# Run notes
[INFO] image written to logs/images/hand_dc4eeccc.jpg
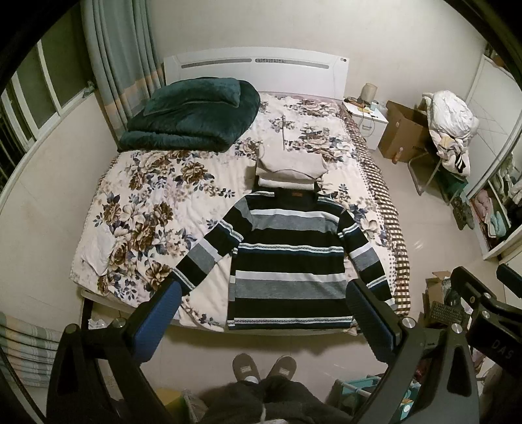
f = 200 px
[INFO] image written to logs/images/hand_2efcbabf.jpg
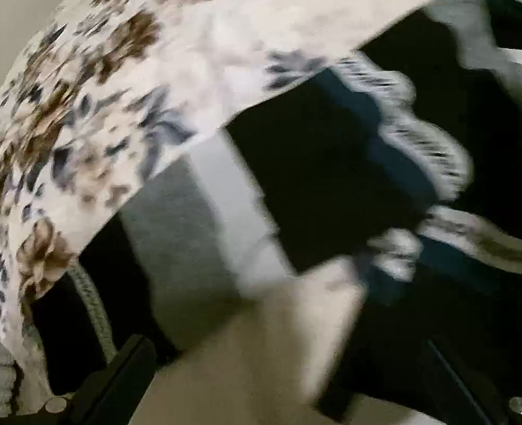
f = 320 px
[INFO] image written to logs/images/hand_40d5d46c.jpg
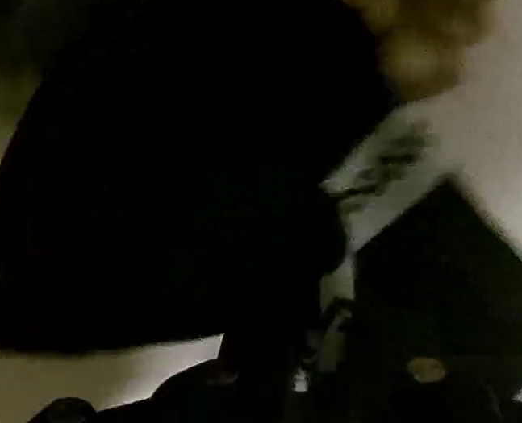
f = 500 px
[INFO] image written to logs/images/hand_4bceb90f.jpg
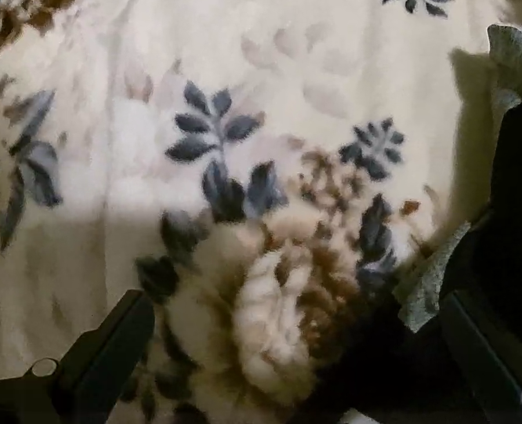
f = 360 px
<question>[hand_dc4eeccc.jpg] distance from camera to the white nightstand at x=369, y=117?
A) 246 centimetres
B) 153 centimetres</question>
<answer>B</answer>
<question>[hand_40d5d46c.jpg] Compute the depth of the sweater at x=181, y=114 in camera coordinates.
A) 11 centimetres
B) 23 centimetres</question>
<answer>A</answer>
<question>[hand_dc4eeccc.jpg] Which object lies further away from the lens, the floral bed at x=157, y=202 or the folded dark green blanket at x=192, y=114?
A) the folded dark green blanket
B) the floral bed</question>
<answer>A</answer>
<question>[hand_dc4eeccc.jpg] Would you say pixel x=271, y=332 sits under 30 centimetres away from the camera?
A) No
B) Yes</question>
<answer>A</answer>
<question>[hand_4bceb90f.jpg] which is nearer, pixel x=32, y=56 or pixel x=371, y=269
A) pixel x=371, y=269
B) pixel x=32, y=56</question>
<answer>A</answer>
